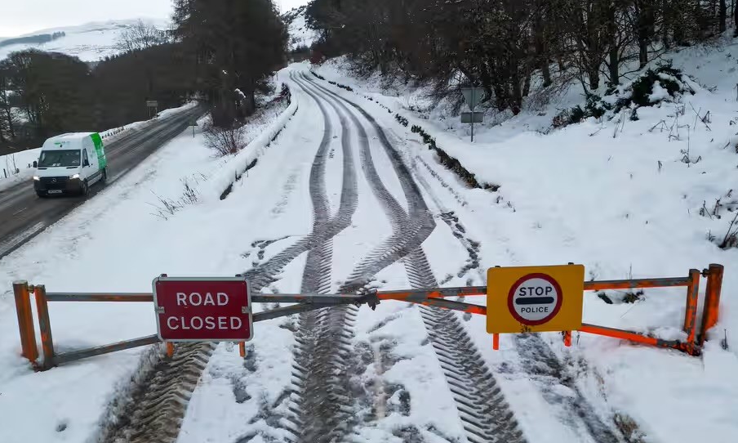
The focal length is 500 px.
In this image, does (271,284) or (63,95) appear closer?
(271,284)

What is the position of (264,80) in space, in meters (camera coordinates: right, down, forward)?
(-9.08, -12.29, 43.30)

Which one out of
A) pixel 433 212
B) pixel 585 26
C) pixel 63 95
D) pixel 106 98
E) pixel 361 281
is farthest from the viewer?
pixel 106 98

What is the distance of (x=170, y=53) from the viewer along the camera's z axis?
45355 millimetres

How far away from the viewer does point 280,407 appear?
5.13 m

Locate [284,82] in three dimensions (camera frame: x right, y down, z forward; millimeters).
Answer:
(-12398, -20304, 72823)

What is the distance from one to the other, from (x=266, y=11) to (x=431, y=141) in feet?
88.4

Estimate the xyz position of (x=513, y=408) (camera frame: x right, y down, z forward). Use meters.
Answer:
(1.45, 1.87, 5.01)

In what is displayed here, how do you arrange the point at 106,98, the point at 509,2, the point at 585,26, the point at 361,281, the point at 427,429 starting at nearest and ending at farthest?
the point at 427,429
the point at 361,281
the point at 585,26
the point at 509,2
the point at 106,98

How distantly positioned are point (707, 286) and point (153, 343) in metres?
6.22

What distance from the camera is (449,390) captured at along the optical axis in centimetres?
531

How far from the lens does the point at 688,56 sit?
1735 centimetres

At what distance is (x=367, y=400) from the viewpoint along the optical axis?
17.0 feet

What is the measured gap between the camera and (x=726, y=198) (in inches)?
300

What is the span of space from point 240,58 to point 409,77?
616 inches

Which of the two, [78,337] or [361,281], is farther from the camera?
[361,281]

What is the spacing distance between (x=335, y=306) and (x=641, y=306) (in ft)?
13.3

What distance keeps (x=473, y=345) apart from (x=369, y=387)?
1487 millimetres

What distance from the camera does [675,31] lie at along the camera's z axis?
1698 cm

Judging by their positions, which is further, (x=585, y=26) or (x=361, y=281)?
(x=585, y=26)

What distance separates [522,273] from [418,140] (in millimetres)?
17874

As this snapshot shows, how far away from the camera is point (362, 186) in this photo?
48.9 feet

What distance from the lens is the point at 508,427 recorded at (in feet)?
15.6
